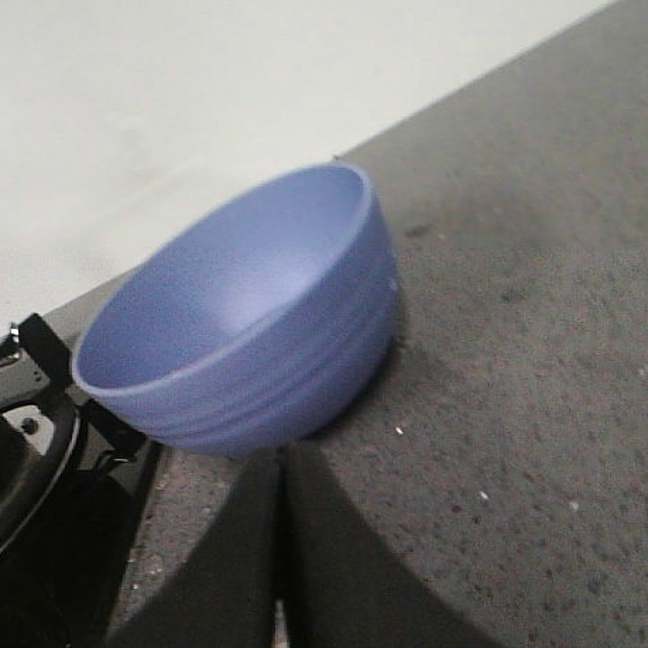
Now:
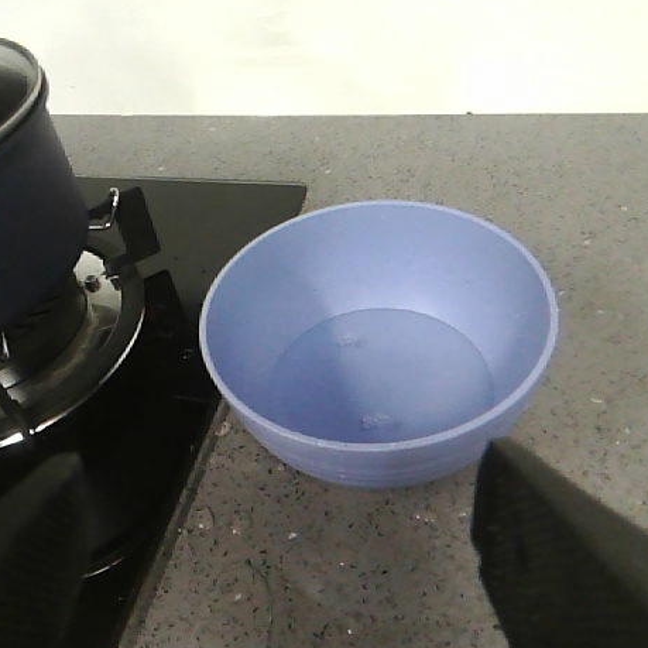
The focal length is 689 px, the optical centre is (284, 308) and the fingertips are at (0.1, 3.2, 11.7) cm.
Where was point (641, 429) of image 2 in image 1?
[545, 279]
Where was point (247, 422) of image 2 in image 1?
[126, 412]
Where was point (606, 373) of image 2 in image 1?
[498, 255]
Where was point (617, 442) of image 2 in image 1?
[525, 299]
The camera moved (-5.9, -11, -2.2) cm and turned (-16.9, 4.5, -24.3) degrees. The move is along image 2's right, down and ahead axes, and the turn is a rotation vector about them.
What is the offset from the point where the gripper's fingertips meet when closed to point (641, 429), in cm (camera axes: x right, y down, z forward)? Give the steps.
Match in image 1: (545, 279)
Lens distortion: small
Corrected for the turn = (545, 279) rotated by (16.9, -4.5, 24.3) degrees = (525, 180)
Parallax in y = 180 - 429 = -249 px
Pixels from centre = 180 - 308 = -128 px
Depth = (focal length * move down - pixels from centre * move ahead) / parallax = (689 * (-11) - (-128) * (-2.2)) / (-249) = (-7579 - 281.6) / (-249) = -7860.6 / (-249) = 31.6 cm
Right of the camera ≈ 16.2 cm
Down from the camera ≈ 5.5 cm
From the fingertips = (right, down, depth) - fingertips = (16.2, 5.5, 31.6) - (0.1, 3.2, 11.7) = (16.1, 2.3, 19.9) cm
Between the fingers? no
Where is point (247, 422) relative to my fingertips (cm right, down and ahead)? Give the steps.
Match in image 1: (126, 412)
Lens distortion: small
Corrected for the turn = (126, 412) rotated by (16.9, -4.5, 24.3) degrees = (80, 124)
Parallax in y = 124 - 422 = -298 px
Pixels from centre = 124 - 308 = -184 px
Depth = (focal length * move down - pixels from centre * move ahead) / parallax = (689 * (-11) - (-184) * (-2.2)) / (-298) = (-7579 - 404.8) / (-298) = -7983.8 / (-298) = 26.8 cm
Right of the camera = (x - centre x) * depth / focal length = (247 - 284) * 26.8 / 689 = -1.4 cm
Down from the camera = (y - centre y) * depth / focal length = (422 - 308) * 26.8 / 689 = 4.4 cm
From the fingertips = (right, down, depth) - fingertips = (-1.4, 4.4, 26.8) - (0.1, 3.2, 11.7) = (-1.5, 1.2, 15.1) cm
Between the fingers? no
